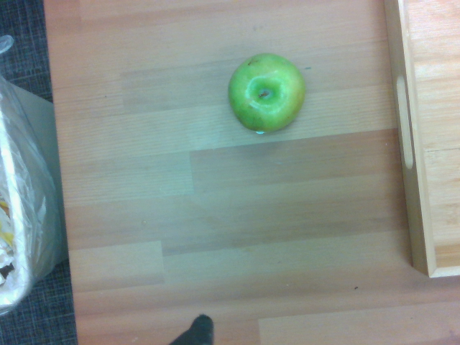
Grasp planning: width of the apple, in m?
0.065
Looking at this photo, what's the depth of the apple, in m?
0.362
